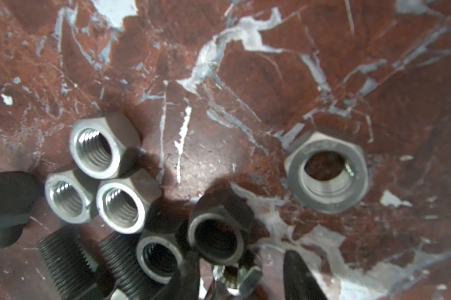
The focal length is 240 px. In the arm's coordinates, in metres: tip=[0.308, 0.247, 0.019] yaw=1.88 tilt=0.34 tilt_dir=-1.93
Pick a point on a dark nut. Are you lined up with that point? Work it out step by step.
Dark nut: pixel (217, 234)
Going straight down, the gripper lands at: (237, 262)
Error right in the picture ≈ -0.009 m
Error up in the picture ≈ 0.007 m
Picture right, in the arm's axes = (cos(yaw), sin(yaw)) = (cos(1.88), sin(1.88)) = (-0.304, 0.953)
Picture up, in the arm's axes = (-sin(yaw), cos(yaw)) = (-0.953, -0.304)
Move = error right × picture right + error up × picture up = -0.009 × (-0.304, 0.953) + 0.007 × (-0.953, -0.304) = (-0.004, -0.011) m
Goal = tip + move = (0.308, 0.247) + (-0.004, -0.011) = (0.304, 0.236) m
Length of the move = √((-0.004)² + (-0.011)²) = 0.012 m
Lined up (within 0.02 m)? 0.012 < 0.02, so yes
